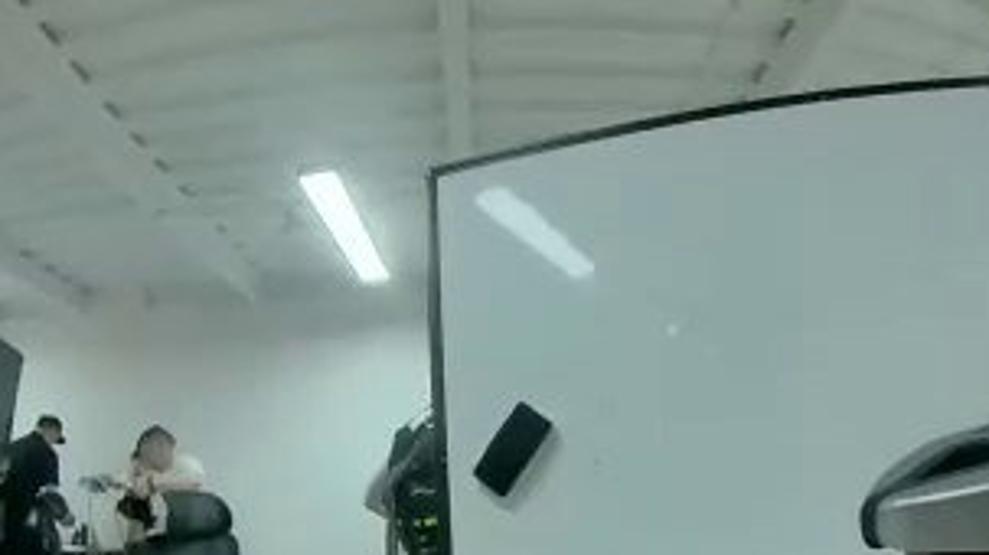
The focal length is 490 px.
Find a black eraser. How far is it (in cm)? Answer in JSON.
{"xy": [510, 452], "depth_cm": 58.3}
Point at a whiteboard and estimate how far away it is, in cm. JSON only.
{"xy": [843, 321], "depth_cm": 54.6}
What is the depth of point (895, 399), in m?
0.503
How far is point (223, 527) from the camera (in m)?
1.572
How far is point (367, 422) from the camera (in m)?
3.585
